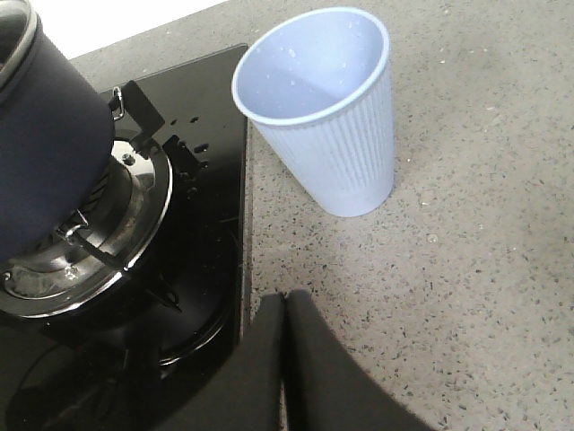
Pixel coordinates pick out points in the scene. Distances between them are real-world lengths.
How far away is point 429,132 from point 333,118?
12.9 centimetres

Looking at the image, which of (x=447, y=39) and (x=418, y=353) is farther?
(x=447, y=39)

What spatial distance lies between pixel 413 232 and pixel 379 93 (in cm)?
9.6

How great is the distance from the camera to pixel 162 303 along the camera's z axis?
0.972ft

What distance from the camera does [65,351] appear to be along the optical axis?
299 mm

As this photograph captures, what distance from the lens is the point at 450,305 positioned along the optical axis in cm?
23.7

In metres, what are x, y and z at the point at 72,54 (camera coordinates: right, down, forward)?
(-0.271, -0.188, 0.551)

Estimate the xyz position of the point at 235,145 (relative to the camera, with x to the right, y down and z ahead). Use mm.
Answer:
(-45, -50, 361)

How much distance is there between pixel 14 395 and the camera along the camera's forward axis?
0.292 m

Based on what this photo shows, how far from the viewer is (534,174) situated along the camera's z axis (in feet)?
0.867

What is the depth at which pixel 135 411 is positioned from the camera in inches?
10.16

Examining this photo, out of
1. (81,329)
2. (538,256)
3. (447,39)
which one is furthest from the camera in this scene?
(447,39)

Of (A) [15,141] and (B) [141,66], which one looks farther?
(B) [141,66]

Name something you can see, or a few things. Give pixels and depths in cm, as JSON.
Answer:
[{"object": "pale blue ribbed cup", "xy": [328, 117], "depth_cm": 20.4}, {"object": "pot", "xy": [44, 136], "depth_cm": 25.2}]

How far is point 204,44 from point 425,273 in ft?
1.152

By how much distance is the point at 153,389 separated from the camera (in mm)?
263

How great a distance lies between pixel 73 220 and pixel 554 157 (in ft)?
1.001

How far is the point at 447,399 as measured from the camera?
213 mm
